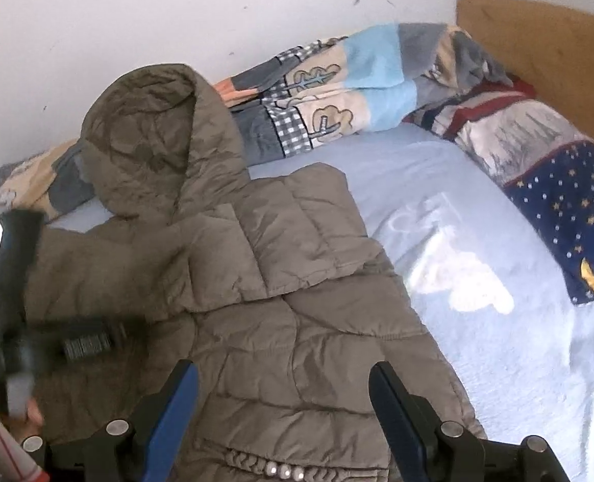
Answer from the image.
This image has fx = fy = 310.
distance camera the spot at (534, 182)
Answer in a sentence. The photo places the spot at (534, 182) at a depth of 0.414 meters.
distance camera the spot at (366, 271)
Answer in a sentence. The photo places the spot at (366, 271) at a depth of 0.309 meters.
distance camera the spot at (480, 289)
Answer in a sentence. The photo places the spot at (480, 289) at a depth of 0.304 meters.
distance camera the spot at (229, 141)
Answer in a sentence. The photo places the spot at (229, 141) at a depth of 0.470 meters.
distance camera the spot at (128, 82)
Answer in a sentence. The photo places the spot at (128, 82) at a depth of 0.427 meters.
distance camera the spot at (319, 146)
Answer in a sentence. The photo places the spot at (319, 146) at a depth of 0.628 meters.
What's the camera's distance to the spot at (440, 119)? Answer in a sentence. The camera is separated from the spot at (440, 119) by 0.636 meters.
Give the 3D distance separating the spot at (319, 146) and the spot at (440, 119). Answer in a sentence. The real-world distance between the spot at (319, 146) and the spot at (440, 119) is approximately 0.297 meters.
